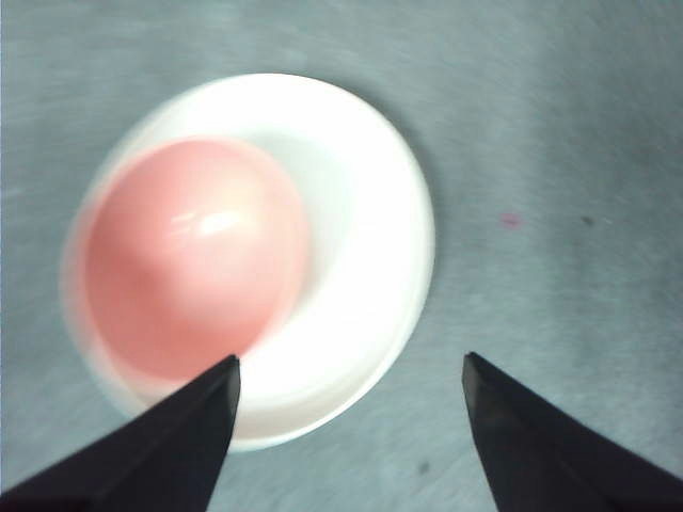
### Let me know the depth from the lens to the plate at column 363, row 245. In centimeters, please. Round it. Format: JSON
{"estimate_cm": 27}

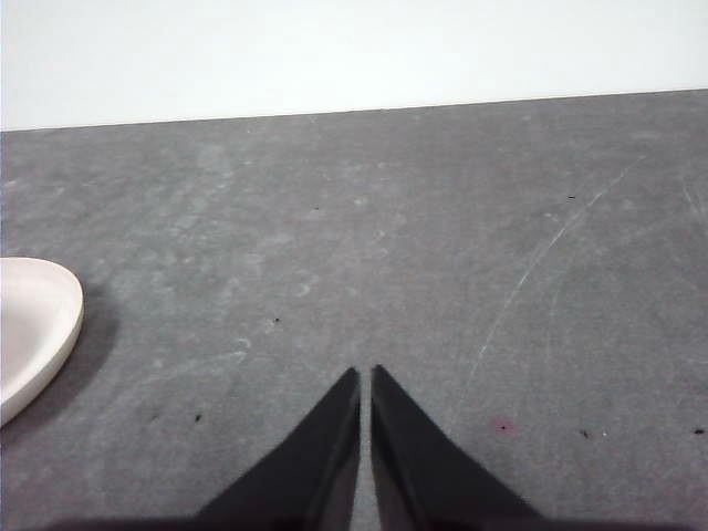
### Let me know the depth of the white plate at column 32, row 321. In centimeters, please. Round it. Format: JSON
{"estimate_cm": 35}

